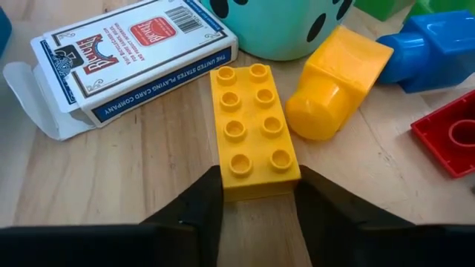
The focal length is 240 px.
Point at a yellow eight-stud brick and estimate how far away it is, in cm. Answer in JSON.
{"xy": [252, 127], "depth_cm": 10.5}
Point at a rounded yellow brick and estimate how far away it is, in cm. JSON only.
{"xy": [335, 81], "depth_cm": 10.9}
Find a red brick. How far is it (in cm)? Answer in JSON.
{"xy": [453, 133], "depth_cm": 11.6}
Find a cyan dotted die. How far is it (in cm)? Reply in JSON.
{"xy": [286, 27], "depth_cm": 12.4}
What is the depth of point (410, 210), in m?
0.11
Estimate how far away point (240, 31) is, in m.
0.14
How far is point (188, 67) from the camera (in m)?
0.13
